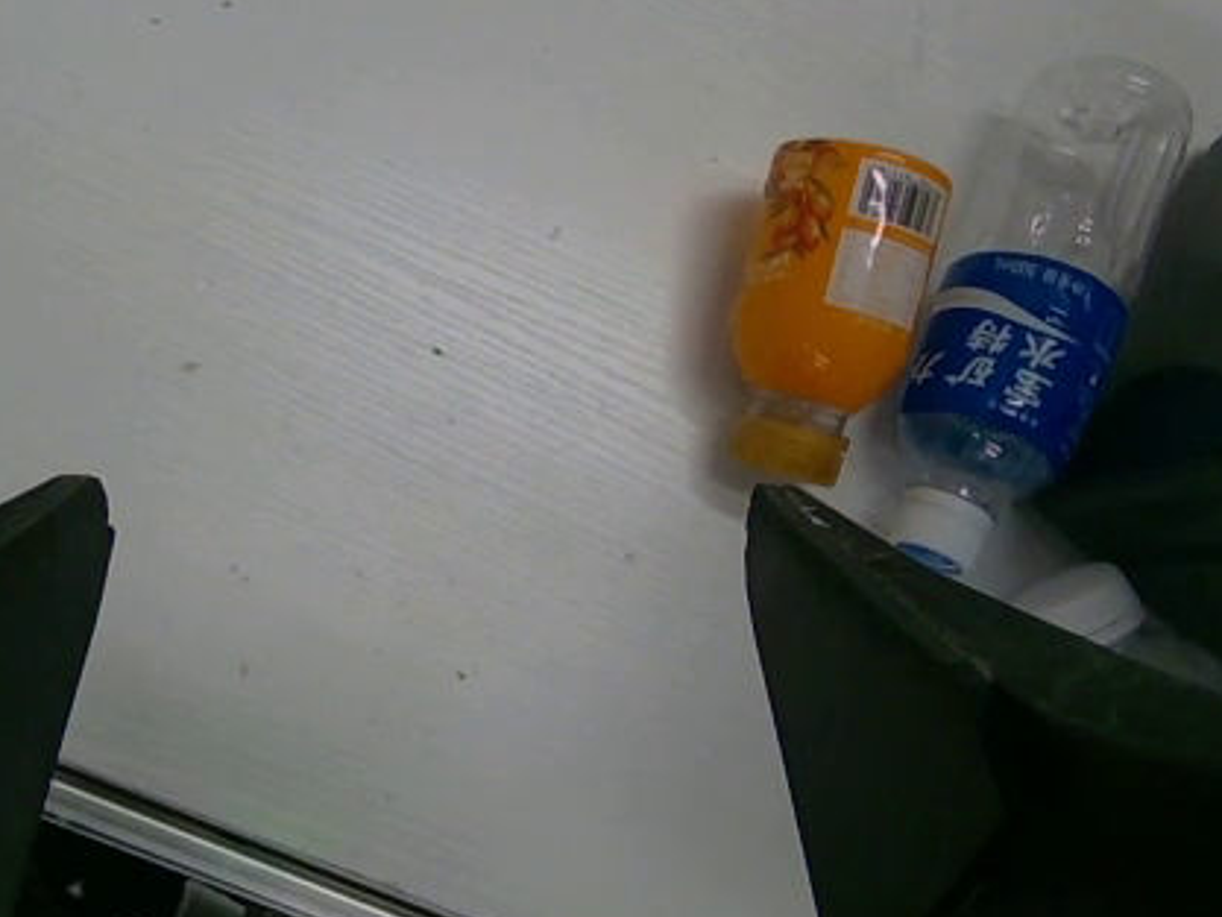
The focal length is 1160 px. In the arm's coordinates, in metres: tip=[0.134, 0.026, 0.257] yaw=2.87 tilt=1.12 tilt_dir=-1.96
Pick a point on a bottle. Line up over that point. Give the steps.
Bottle: pixel (839, 265)
Going straight down, the gripper lands at: (274, 588)
Gap right in the image ≈ 0.180 m
Gap up in the image ≈ 0.107 m
Image right, in the arm's axes = (cos(yaw), sin(yaw)) = (cos(2.87), sin(2.87)) = (-0.963, 0.268)
Image up, in the arm's axes = (-sin(yaw), cos(yaw)) = (-0.268, -0.963)
Move = gap right × image right + gap up × image up = 0.180 × (-0.963, 0.268) + 0.107 × (-0.268, -0.963) = (-0.202, -0.055) m
Goal = tip + move = (0.134, 0.026) + (-0.202, -0.055) = (-0.068, -0.029) m
Length of the move = √((-0.202)² + (-0.055)²) = 0.209 m
Lined up before the move (within 0.02 m)? 0.209 ≥ 0.02, so no
